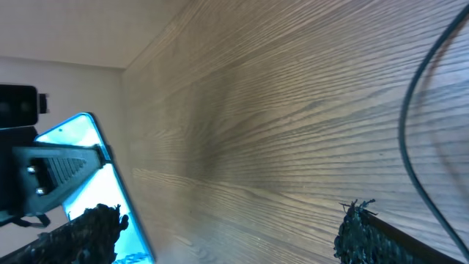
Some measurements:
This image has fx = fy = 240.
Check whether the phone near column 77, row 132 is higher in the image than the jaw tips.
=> yes
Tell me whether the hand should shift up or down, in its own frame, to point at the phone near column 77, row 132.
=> down
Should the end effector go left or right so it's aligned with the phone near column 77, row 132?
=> left
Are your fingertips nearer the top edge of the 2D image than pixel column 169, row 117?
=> no
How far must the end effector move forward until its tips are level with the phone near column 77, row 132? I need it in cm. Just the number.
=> 12.7
